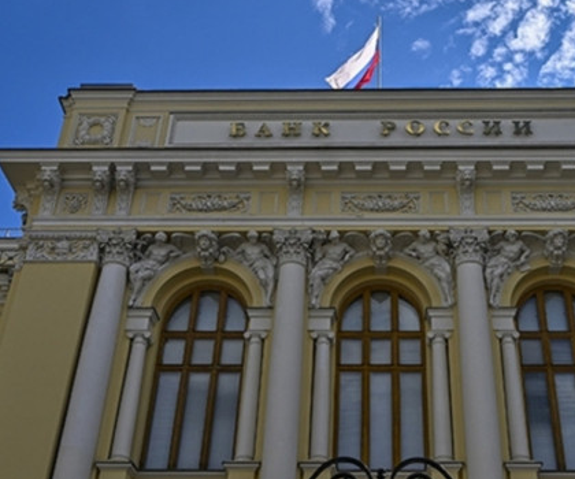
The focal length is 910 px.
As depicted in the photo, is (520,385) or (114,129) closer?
(520,385)

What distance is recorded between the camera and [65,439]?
52.6 feet

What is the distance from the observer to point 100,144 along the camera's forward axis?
19.8m

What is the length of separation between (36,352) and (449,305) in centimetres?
792

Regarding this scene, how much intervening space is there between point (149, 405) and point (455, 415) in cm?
569

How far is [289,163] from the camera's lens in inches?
741

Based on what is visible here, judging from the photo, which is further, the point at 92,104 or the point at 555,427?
the point at 92,104

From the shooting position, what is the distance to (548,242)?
1802 cm

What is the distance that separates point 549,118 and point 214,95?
7.47 meters

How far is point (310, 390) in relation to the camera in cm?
1677

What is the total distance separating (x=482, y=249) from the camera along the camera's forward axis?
18.0 m

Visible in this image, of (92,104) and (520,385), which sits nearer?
(520,385)

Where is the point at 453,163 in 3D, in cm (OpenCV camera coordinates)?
(344, -157, 1869)

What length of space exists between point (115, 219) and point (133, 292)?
1704 mm

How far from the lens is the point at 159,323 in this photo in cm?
1820

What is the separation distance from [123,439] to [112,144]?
670 cm

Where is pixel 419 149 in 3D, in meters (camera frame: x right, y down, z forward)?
(2.74, -1.86, 18.80)

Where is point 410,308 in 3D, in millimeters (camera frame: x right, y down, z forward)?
(2463, 1389, 18219)

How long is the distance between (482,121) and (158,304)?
8.07 metres

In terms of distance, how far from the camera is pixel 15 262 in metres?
19.4

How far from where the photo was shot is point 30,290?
17957 mm
